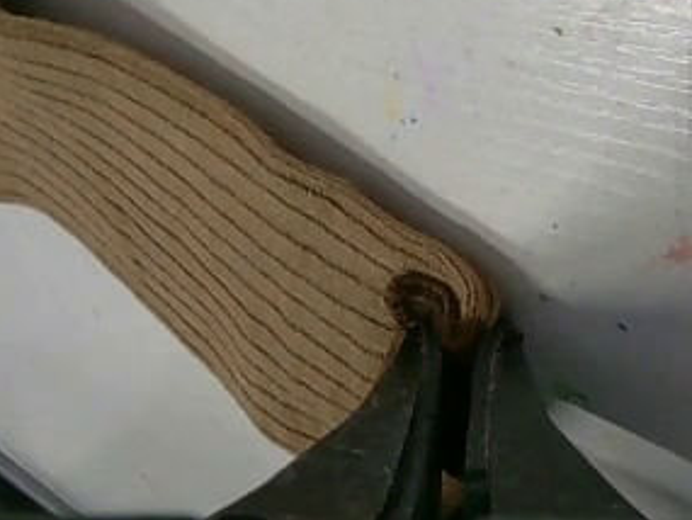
The distance from the camera to the point at (125, 74) exceeds that to the point at (613, 251) by 5.4 cm.
Measured from the camera, the point at (321, 414) is 18.4 cm away.
From the point at (613, 251) to the point at (125, 74) it is 9.6 cm.
